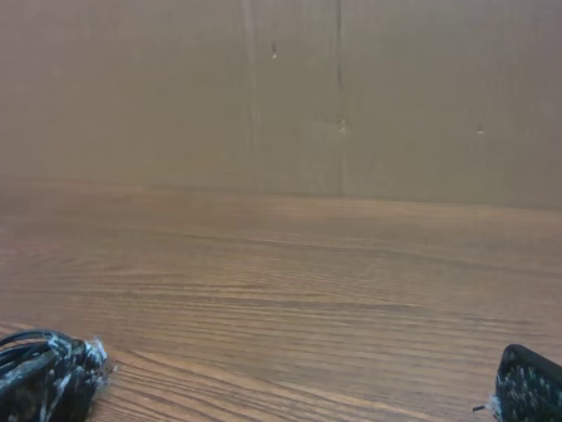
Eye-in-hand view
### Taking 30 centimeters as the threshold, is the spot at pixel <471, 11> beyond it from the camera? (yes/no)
Yes.

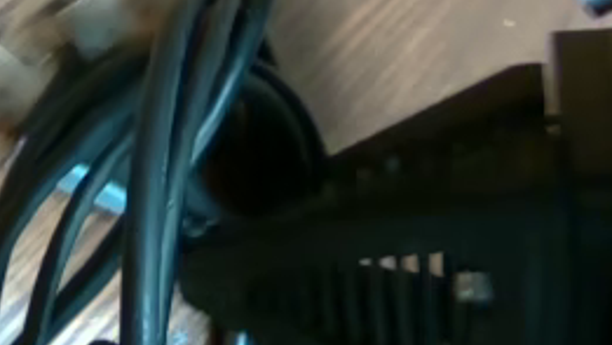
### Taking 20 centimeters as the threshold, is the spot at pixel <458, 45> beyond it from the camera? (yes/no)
Yes.

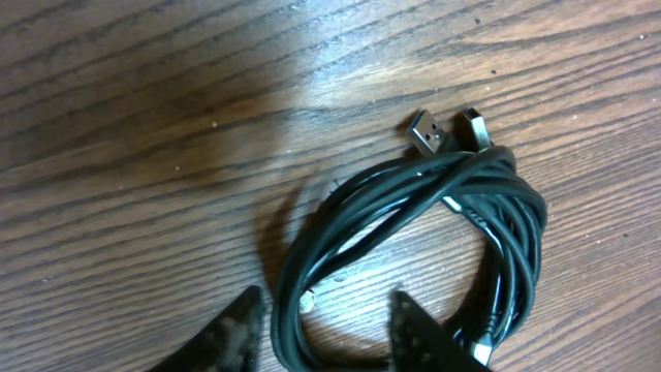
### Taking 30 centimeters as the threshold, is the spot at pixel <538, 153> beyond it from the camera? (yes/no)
No.

